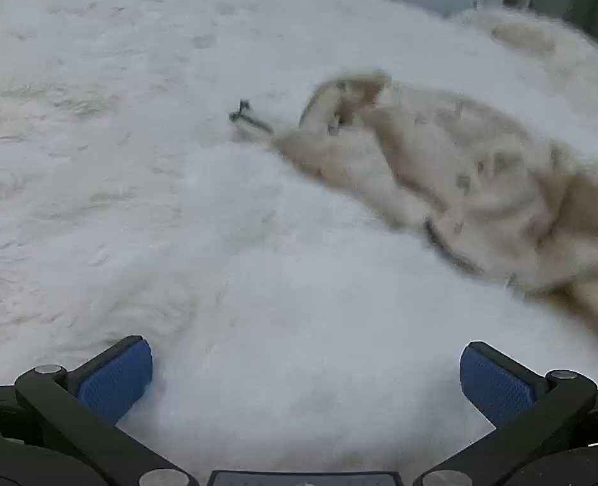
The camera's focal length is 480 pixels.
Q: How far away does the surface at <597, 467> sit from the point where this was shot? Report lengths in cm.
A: I'd estimate 6 centimetres.
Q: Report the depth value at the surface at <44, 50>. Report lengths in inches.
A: Its depth is about 12 inches.
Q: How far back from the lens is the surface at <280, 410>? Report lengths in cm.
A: Maybe 14 centimetres.
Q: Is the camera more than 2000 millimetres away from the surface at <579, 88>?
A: no
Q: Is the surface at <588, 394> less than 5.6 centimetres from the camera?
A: no
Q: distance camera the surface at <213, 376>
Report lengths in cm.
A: Around 15 centimetres.
